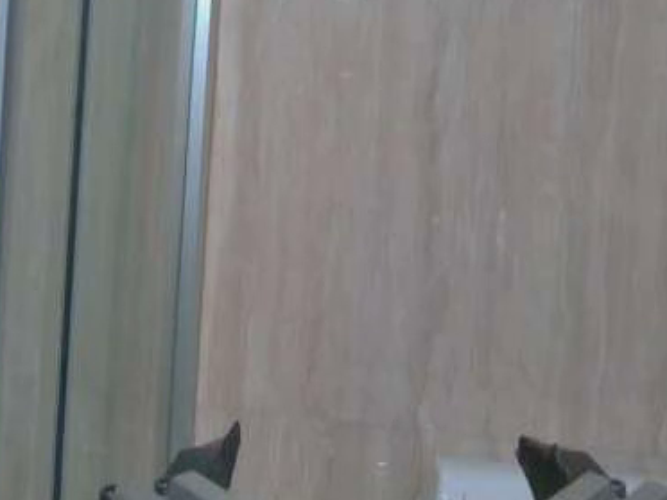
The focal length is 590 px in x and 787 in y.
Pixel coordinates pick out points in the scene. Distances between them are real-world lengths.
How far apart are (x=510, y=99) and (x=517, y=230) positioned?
158 millimetres

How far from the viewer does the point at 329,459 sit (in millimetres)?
903

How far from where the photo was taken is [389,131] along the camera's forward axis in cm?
93.3

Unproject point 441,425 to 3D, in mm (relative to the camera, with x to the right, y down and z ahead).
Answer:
(171, 211, 924)

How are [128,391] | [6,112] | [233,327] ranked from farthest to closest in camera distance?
[233,327], [128,391], [6,112]

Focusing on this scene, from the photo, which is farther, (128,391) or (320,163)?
(320,163)

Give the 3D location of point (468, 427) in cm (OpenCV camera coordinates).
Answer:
(21.4, 21.4, 92.4)

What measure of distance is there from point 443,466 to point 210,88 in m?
0.55

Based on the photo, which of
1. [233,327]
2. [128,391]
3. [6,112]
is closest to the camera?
[6,112]

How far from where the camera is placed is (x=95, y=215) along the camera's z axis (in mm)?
571

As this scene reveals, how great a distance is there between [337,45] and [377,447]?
1.577 feet

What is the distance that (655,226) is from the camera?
2.984 ft

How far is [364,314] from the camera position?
0.92 m

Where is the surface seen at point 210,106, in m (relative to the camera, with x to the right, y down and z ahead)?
(-0.190, -0.164, 0.905)

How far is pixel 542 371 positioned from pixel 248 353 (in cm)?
46.7

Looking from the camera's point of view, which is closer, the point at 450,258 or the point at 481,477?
the point at 481,477

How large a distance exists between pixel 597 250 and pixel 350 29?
47.6 cm

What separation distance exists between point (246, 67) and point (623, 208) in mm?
622

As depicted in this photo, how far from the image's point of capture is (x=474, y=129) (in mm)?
933

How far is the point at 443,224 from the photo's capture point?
3.051ft

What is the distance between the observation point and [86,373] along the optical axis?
56.5 centimetres

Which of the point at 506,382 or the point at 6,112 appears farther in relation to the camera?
the point at 506,382

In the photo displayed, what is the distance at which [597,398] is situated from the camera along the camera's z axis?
3.002 ft
